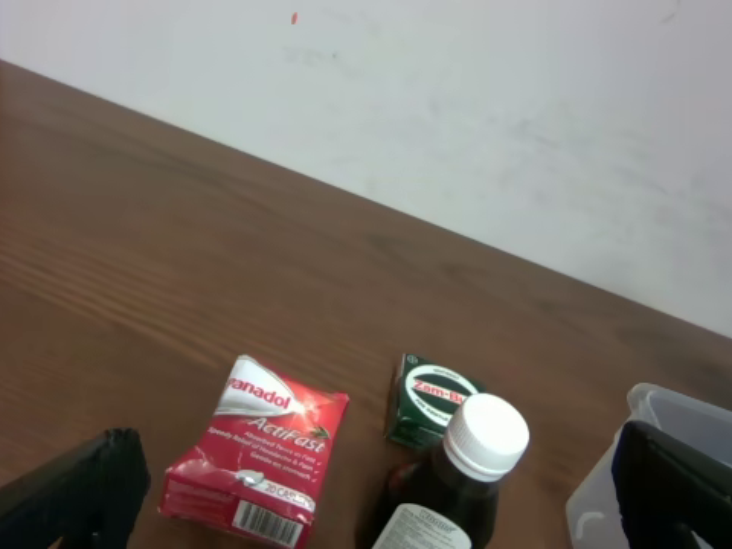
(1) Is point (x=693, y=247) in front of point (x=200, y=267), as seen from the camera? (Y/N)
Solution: N
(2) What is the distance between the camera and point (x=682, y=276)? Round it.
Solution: 61 centimeters
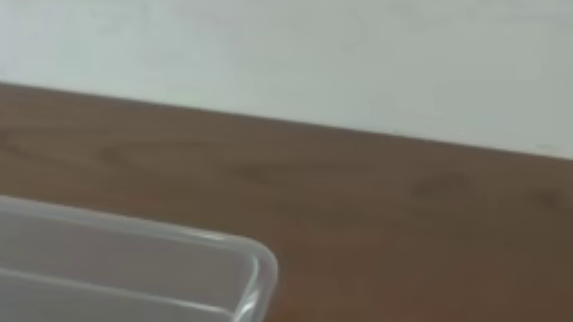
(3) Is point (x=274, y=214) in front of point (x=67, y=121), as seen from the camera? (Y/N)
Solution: Y
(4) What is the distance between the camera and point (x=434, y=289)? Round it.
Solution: 42 centimeters
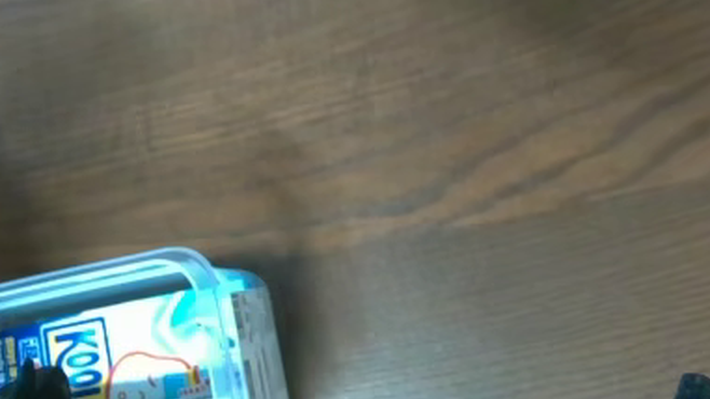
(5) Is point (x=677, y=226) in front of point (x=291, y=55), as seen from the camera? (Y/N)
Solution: Y
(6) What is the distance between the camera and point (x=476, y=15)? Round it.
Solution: 34 centimeters
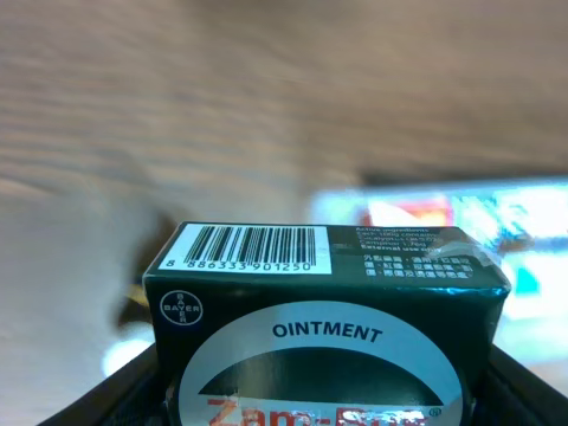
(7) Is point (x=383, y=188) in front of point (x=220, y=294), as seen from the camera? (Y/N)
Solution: N
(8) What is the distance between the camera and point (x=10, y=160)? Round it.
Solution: 28 centimeters
